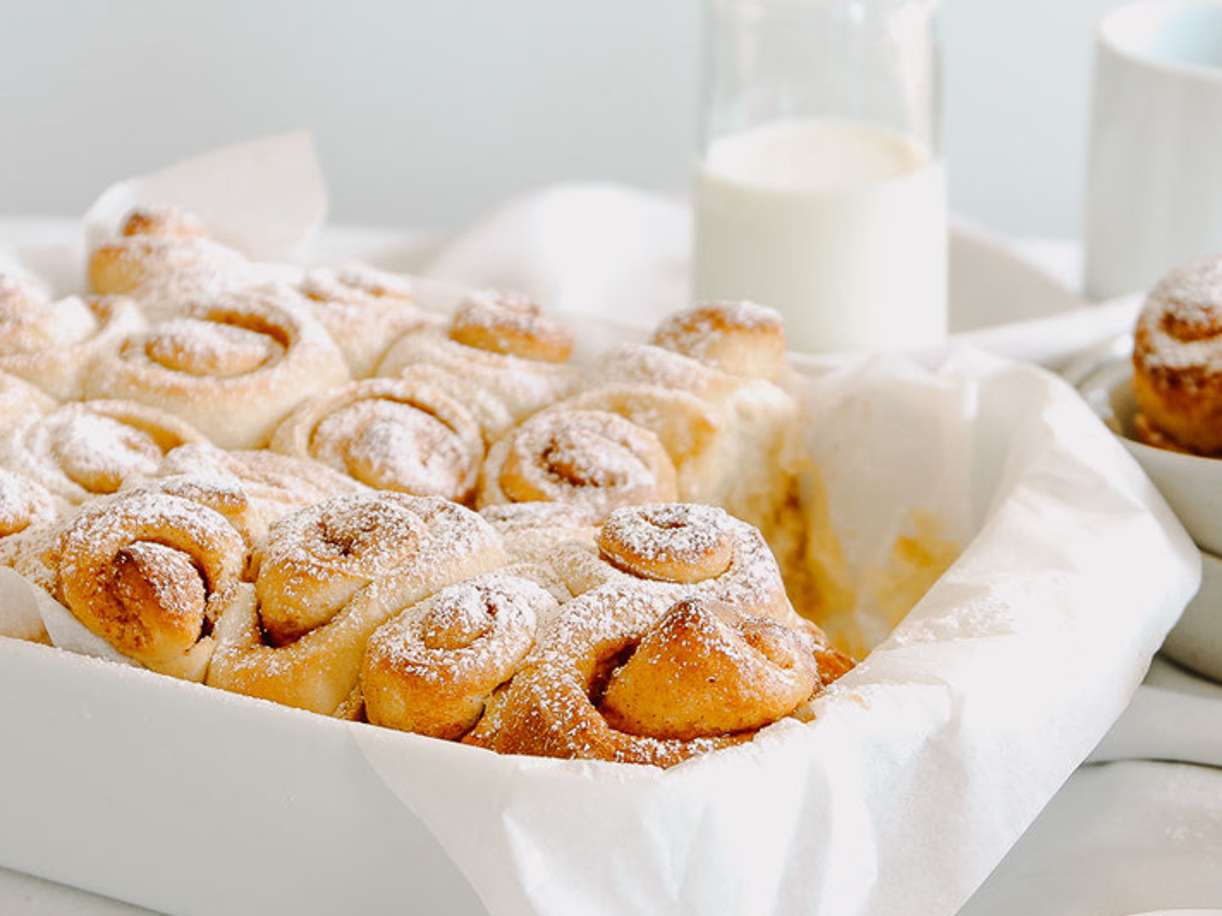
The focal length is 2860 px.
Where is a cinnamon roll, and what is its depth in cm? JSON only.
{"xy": [648, 681], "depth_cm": 64.3}
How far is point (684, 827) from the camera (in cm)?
60.9
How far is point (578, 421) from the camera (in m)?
0.779
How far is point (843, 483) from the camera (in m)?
0.813
